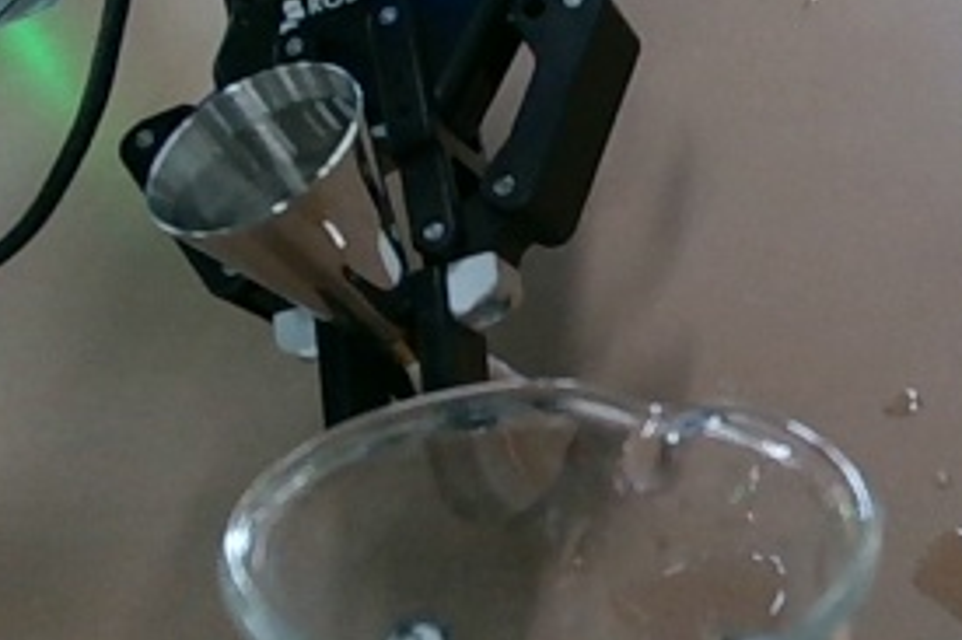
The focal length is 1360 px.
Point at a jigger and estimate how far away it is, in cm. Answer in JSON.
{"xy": [264, 180], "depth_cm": 30.2}
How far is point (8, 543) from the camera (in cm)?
42.8
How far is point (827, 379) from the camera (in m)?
0.350
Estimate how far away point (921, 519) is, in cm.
30.3
